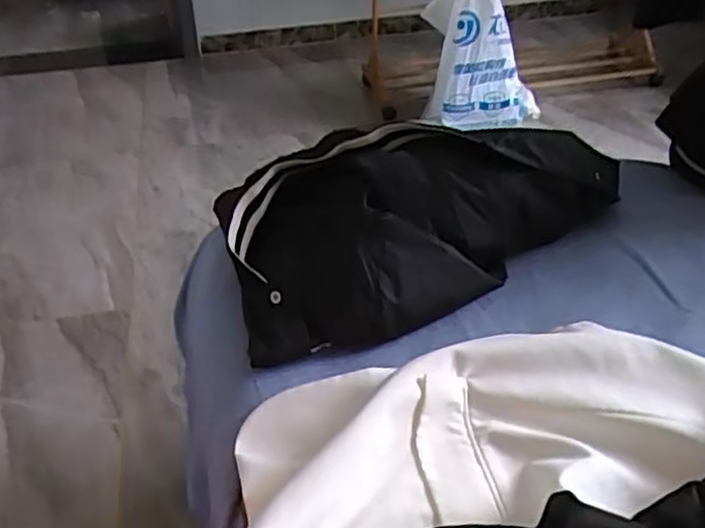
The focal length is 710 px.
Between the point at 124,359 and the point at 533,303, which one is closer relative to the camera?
the point at 533,303

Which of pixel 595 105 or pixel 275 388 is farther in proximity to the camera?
pixel 595 105

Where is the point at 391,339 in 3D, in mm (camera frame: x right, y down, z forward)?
(40, 78, 741)

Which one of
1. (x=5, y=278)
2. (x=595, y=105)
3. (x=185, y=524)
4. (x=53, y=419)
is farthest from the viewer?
(x=595, y=105)

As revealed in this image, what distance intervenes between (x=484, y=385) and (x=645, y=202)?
16.37 inches

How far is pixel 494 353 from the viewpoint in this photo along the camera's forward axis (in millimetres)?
688

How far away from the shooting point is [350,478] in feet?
1.942

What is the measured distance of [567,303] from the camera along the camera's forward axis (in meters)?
0.795

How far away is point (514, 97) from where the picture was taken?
211.3 cm

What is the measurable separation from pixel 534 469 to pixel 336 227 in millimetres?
296

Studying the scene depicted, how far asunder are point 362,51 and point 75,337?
1.552m

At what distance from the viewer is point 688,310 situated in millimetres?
778

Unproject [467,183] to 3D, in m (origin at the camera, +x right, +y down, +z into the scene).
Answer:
(0.125, -0.087, 0.786)

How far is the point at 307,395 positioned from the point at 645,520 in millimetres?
303

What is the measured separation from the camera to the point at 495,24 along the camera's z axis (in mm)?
1962

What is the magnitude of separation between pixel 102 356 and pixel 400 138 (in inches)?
36.50

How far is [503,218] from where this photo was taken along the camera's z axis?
844mm

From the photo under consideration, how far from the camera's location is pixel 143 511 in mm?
1177

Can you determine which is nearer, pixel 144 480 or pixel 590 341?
pixel 590 341

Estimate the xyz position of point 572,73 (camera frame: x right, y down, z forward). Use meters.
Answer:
(0.710, -0.615, 2.355)

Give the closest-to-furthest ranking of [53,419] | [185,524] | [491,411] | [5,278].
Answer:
[491,411] → [185,524] → [53,419] → [5,278]

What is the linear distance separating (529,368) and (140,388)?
0.950m

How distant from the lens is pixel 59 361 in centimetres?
148.1
